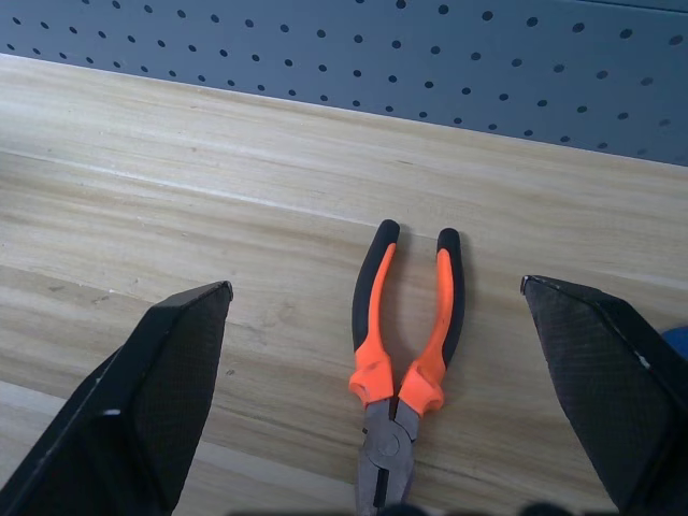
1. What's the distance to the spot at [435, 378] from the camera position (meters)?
Roughly 0.177 meters.
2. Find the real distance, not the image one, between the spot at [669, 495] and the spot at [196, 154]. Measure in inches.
Roughly 10.8 inches.
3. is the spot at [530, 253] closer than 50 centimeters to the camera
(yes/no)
Yes.
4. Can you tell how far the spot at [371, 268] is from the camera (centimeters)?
Roughly 21.0 centimeters.
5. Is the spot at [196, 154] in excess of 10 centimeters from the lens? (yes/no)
Yes.
